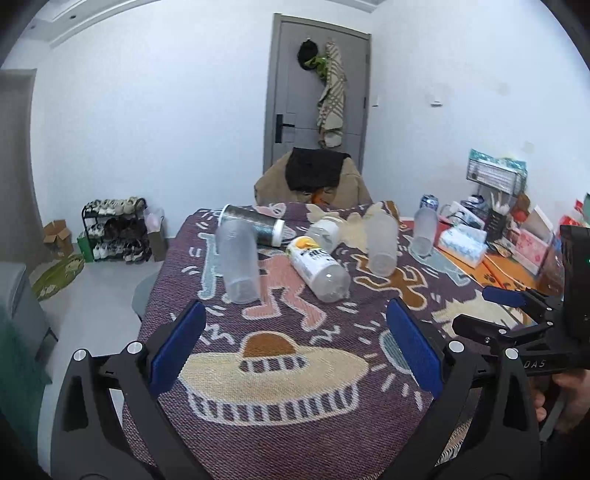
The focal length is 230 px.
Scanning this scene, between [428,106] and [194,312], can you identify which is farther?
[428,106]

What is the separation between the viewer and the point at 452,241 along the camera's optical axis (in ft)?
1.698

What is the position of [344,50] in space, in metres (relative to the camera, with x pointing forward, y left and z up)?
(1.445, -0.438, 1.621)

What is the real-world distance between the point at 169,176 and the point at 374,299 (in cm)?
181.3

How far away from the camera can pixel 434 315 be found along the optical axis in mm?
322

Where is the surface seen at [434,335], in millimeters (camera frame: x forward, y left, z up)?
(75, -58, -41)

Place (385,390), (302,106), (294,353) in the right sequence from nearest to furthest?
(385,390) < (294,353) < (302,106)

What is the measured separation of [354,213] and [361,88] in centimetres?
162.9

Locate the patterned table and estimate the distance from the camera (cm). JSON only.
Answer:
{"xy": [280, 373], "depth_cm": 23.1}

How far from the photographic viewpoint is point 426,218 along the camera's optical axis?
0.574m

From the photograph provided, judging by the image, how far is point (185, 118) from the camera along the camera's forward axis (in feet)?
4.747

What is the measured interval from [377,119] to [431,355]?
196.8cm

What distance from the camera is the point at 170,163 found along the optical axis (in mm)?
1568

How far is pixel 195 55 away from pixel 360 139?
1.598 meters

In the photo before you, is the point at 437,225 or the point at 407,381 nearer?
the point at 407,381

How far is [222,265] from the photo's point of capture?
0.350 m

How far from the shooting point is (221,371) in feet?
0.726

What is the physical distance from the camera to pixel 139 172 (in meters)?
1.516
